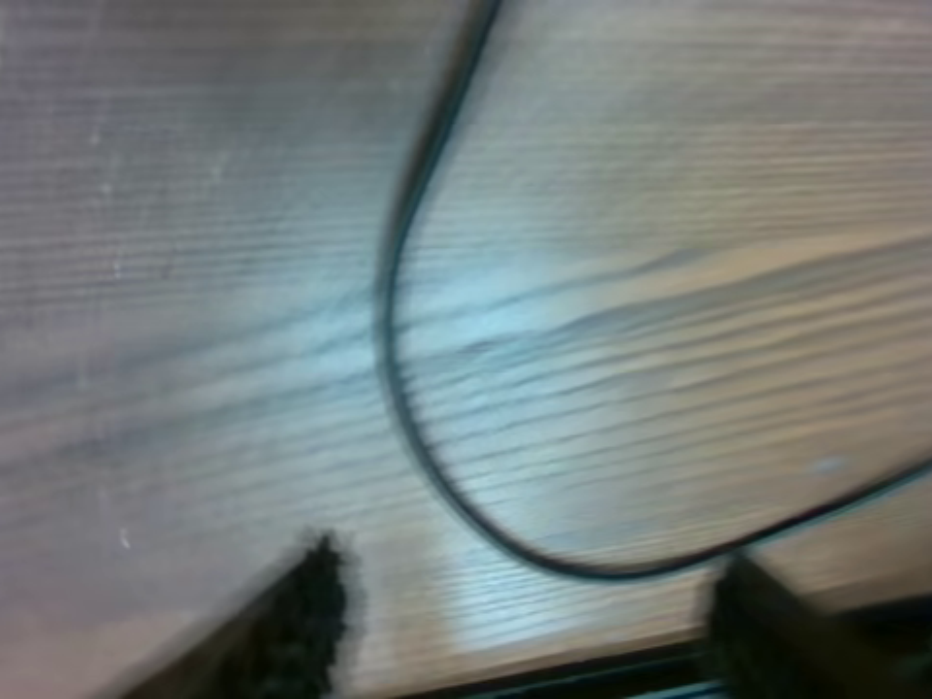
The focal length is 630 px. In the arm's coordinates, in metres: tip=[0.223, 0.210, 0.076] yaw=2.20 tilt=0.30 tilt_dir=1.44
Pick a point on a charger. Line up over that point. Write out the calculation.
Charger: pixel (389, 332)
Spot straight below the gripper: (472, 290)
Error right in the picture: about -0.022 m
Error up in the picture: about -0.010 m
Picture right, in the arm's axes = (cos(yaw), sin(yaw)) = (cos(2.20), sin(2.20)) = (-0.589, 0.808)
Picture up, in the arm's axes = (-sin(yaw), cos(yaw)) = (-0.808, -0.589)
Move = error right * picture right + error up * picture up = -0.022 * (-0.589, 0.808) + (-0.010) * (-0.808, -0.589) = (0.021, -0.012) m
New position = tip + move = (0.223, 0.210) + (0.021, -0.012) = (0.244, 0.198) m
Distance to move = sqrt(0.021^2 + (-0.012)^2) = 0.024 m
Lined up before the move (within 0.02 m)? 0.024 >= 0.02, so no
